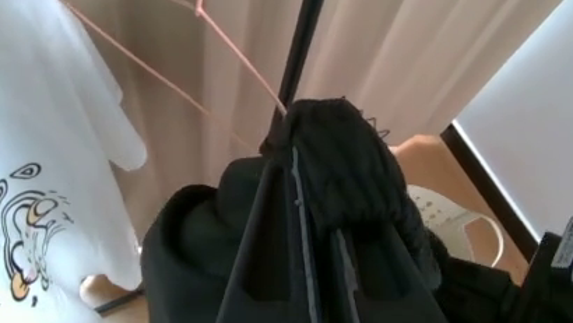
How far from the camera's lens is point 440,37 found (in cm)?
109.0

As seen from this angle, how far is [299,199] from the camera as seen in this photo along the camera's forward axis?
109mm

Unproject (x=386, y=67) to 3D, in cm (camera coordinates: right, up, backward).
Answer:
(23.8, 22.2, -110.3)

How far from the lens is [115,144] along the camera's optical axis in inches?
26.68

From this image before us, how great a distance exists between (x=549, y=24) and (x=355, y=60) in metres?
0.65

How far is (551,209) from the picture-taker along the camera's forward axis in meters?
1.48

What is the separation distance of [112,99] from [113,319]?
0.89 metres

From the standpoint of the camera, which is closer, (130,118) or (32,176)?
(32,176)

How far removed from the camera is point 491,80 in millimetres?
1513

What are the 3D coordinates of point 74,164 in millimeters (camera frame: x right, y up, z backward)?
(-282, -4, -604)

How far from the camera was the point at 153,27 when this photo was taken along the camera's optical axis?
0.70m

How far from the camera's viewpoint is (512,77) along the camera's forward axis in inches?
56.66

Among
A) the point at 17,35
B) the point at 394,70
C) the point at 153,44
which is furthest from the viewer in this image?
the point at 394,70

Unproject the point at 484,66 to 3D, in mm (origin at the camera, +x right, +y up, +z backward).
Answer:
(589, 282, -1386)

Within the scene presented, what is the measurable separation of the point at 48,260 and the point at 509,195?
147.1cm

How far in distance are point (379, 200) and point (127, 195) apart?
3.442 ft

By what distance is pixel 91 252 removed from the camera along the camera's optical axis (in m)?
0.82

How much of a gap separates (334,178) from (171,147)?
0.98 metres

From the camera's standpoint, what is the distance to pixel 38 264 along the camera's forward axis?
63.7cm

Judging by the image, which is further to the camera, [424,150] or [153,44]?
[424,150]

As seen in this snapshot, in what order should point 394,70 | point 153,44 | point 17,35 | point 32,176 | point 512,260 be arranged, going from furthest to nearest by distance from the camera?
1. point 512,260
2. point 394,70
3. point 153,44
4. point 32,176
5. point 17,35

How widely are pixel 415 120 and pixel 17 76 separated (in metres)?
1.32
